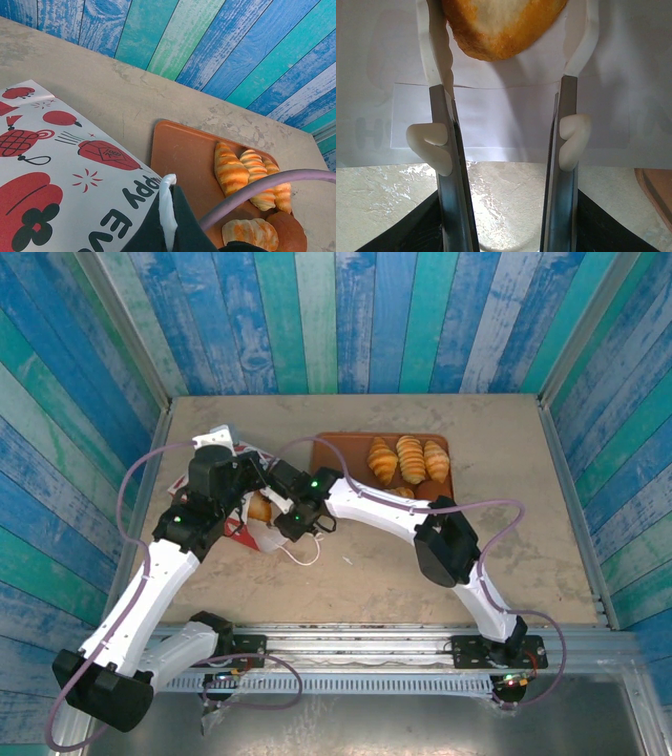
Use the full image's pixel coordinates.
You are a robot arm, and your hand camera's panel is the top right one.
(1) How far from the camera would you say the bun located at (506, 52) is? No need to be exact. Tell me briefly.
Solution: About 5 inches.
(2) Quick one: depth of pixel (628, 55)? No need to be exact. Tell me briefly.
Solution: That's 6 inches.
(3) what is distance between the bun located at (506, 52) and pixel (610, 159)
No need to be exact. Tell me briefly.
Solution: ~4 inches
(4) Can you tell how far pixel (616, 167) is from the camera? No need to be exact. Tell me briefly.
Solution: Around 6 inches.
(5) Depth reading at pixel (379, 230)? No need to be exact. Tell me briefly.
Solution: Close to 7 inches.
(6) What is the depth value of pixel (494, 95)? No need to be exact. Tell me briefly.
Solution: The camera is 6 inches from pixel (494, 95).
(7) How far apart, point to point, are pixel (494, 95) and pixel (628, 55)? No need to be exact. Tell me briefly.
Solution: Somewhere around 4 inches.
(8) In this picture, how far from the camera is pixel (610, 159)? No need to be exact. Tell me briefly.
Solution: Pixel (610, 159) sits about 6 inches away.
